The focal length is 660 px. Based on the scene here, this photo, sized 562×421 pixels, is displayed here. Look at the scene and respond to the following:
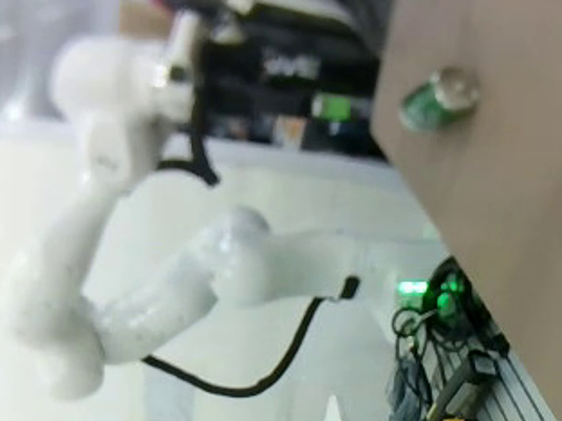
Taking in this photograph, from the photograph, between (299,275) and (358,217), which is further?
(358,217)

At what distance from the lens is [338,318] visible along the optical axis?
82.85 inches

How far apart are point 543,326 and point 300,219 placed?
1.63 meters

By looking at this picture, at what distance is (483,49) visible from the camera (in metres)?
0.69

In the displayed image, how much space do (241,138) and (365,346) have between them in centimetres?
79.9

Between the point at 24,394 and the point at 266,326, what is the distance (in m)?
0.89

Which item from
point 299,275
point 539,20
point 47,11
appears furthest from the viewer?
point 47,11

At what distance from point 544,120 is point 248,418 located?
190.8 cm

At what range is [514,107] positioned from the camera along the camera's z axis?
59.4 cm

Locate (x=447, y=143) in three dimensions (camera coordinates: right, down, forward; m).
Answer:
(0.197, -0.083, 0.771)

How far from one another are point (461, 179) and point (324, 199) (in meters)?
1.39

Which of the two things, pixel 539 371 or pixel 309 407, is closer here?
pixel 539 371

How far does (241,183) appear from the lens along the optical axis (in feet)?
6.73

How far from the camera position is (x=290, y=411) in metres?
2.23

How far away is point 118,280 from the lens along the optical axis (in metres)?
2.10

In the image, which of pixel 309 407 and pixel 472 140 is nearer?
pixel 472 140

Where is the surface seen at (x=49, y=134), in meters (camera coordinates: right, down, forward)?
(-0.666, -0.231, 1.821)

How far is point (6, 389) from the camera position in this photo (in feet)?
6.87

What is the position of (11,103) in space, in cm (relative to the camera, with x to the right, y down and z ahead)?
(-90.9, -37.8, 209.5)

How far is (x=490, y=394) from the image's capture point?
0.86 m

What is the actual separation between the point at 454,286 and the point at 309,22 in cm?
114.5

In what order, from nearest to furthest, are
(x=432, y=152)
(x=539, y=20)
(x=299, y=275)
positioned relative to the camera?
(x=539, y=20) → (x=432, y=152) → (x=299, y=275)

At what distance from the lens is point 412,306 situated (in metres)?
1.03
